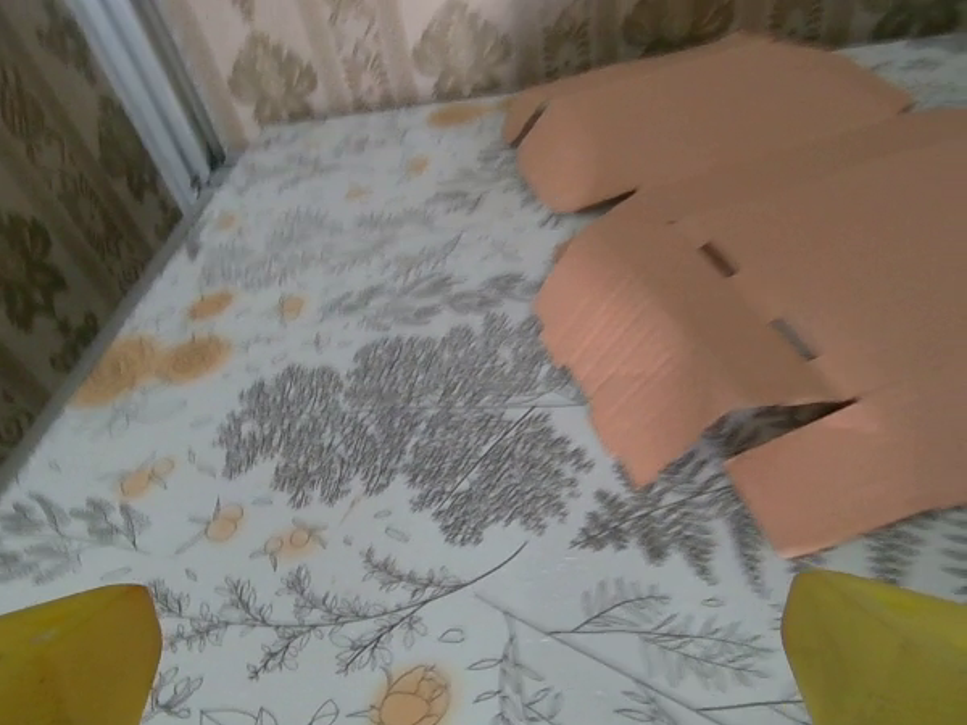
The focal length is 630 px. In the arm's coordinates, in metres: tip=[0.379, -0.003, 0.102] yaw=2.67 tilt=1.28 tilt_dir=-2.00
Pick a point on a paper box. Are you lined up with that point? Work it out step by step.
Paper box: at (796, 276)
Where the gripper would land, going straight down: below the picture
Error right in the picture ≈ 0.109 m
Error up in the picture ≈ 0.136 m
Picture right, in the arm's axes = (cos(yaw), sin(yaw)) = (cos(2.67), sin(2.67)) = (-0.891, 0.454)
Picture up, in the arm's axes = (-sin(yaw), cos(yaw)) = (-0.454, -0.891)
Move = error right × picture right + error up × picture up = 0.109 × (-0.891, 0.454) + 0.136 × (-0.454, -0.891) = (-0.159, -0.072) m
New position = tip + move = (0.379, -0.003) + (-0.159, -0.072) = (0.220, -0.075) m
Length of the move = √((-0.159)² + (-0.072)²) = 0.175 m
Lined up (within 0.02 m)? 0.175 ≥ 0.02, so no
